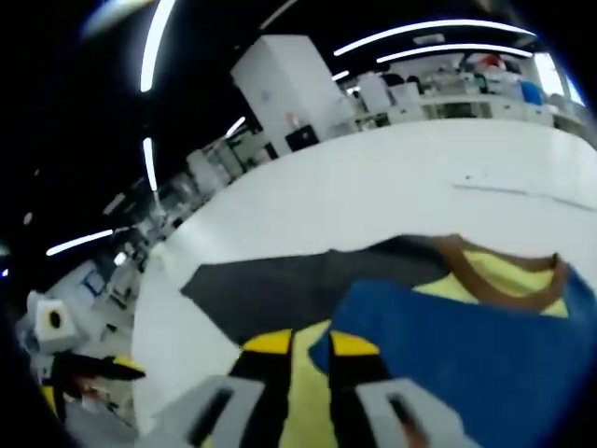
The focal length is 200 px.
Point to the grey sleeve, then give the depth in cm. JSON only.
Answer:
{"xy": [281, 288], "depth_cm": 21.8}

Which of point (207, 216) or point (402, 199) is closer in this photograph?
point (402, 199)

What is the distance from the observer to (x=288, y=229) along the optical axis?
0.34 m

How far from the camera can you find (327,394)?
10.5 cm

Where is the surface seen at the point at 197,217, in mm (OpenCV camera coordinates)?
(-658, -142, 1033)

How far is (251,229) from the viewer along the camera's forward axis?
42.5 centimetres

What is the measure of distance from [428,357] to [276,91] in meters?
2.99

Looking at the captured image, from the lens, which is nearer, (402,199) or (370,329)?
(370,329)

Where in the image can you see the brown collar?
(485,280)

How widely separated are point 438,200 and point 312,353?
237 mm

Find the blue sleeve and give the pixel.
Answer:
(465, 345)

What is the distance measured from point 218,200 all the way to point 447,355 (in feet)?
4.14

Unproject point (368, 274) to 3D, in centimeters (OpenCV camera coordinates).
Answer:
(5.8, 3.1, 17.6)

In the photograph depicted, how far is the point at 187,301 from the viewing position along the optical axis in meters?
0.30

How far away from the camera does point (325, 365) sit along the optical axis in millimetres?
124

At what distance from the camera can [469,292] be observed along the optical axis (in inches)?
4.29

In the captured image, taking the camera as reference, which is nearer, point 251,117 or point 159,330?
point 159,330

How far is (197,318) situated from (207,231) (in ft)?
1.40

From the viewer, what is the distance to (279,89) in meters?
2.06

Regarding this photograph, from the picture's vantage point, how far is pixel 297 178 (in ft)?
1.95
